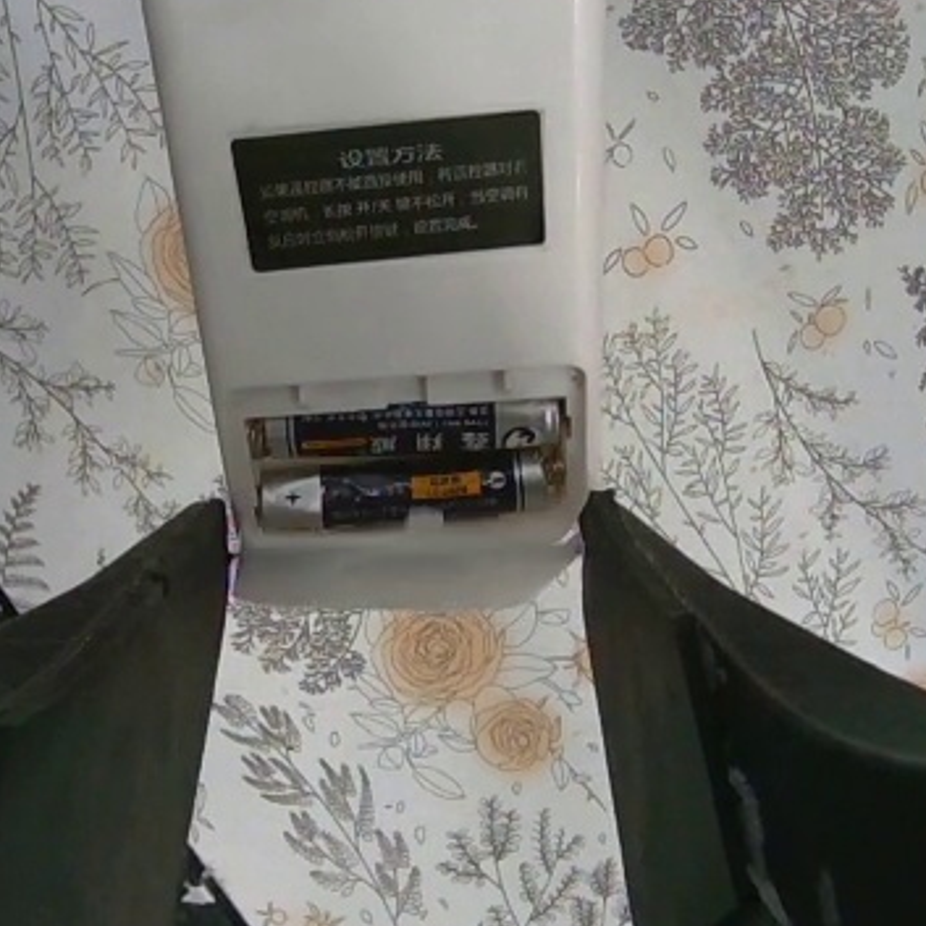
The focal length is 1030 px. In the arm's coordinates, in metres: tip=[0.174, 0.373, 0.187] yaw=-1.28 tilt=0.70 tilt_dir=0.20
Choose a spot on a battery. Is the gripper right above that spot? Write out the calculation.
Battery: pixel (499, 483)
Spot straight below the gripper: (405, 524)
Gap right in the image ≈ 0.013 m
Gap up in the image ≈ 0.006 m
Image right, in the arm's axes = (cos(yaw), sin(yaw)) = (cos(-1.28), sin(-1.28)) = (0.287, -0.958)
Image up, in the arm's axes = (-sin(yaw), cos(yaw)) = (0.958, 0.287)
Move = gap right × image right + gap up × image up = 0.013 × (0.287, -0.958) + 0.006 × (0.958, 0.287) = (0.009, -0.011) m
Goal = tip + move = (0.174, 0.373) + (0.009, -0.011) = (0.183, 0.362) m
Distance to move = √(0.009² + (-0.011)²) = 0.014 m
Lined up (within 0.02 m)? 0.014 < 0.02, so yes
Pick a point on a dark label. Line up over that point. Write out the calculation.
Dark label: pixel (447, 184)
Spot straight below the gripper: (405, 524)
Gap right in the image ≈ 0.004 m
Gap up in the image ≈ 0.048 m
Image right, in the arm's axes = (cos(yaw), sin(yaw)) = (cos(-1.28), sin(-1.28)) = (0.287, -0.958)
Image up, in the arm's axes = (-sin(yaw), cos(yaw)) = (0.958, 0.287)
Move = gap right × image right + gap up × image up = 0.004 × (0.287, -0.958) + 0.048 × (0.958, 0.287) = (0.047, 0.010) m
Goal = tip + move = (0.174, 0.373) + (0.047, 0.010) = (0.221, 0.383) m
Distance to move = √(0.047² + 0.010²) = 0.048 m
Lined up before the move (within 0.02 m)? 0.048 ≥ 0.02, so no
